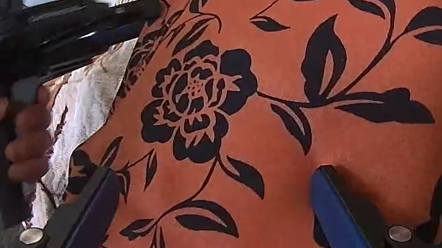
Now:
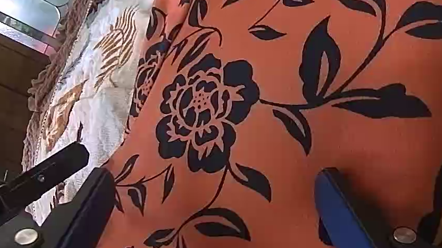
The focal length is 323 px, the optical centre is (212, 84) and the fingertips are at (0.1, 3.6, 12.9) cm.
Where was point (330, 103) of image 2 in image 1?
[332, 105]
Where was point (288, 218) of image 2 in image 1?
[281, 217]
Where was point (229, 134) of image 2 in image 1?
[222, 124]
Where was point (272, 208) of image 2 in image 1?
[264, 205]
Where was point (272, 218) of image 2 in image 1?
[263, 215]
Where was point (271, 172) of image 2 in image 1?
[265, 167]
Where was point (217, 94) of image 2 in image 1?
[212, 82]
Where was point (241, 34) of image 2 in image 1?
[242, 23]
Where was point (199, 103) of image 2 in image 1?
[193, 90]
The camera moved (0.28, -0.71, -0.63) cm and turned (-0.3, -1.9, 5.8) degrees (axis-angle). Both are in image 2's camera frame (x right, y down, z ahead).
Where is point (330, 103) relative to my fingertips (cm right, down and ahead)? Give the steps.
Match in image 1: (332, 105)
Lens distortion: too large to triangulate
Depth: about 12.2 cm
Right of the camera: about 4.7 cm
Down from the camera: about 0.8 cm
From the fingertips = (right, down, depth) - fingertips = (4.7, 0.8, 12.2) - (0.1, 3.6, 12.9) = (4.6, -2.8, -0.7) cm
Is that point where the fingertips would close? no
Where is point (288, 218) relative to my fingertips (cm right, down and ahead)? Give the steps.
Match in image 1: (281, 217)
Lens distortion: too large to triangulate
Depth: about 11.5 cm
Right of the camera: about 3.0 cm
Down from the camera: about 5.2 cm
From the fingertips = (right, down, depth) - fingertips = (3.0, 5.2, 11.5) - (0.1, 3.6, 12.9) = (2.9, 1.6, -1.4) cm
Is that point where the fingertips would close? maybe
